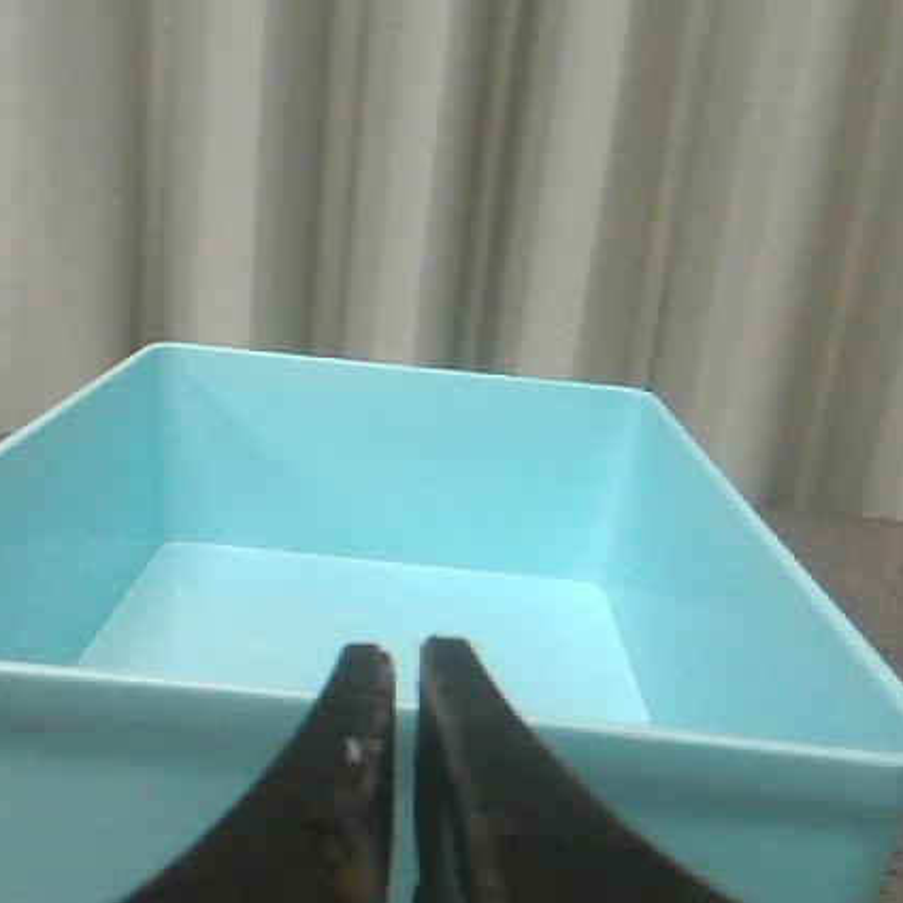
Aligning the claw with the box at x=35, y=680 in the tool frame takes 6.9 centimetres to the left and 3.6 centimetres down.
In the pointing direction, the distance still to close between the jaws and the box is 7.7 centimetres.
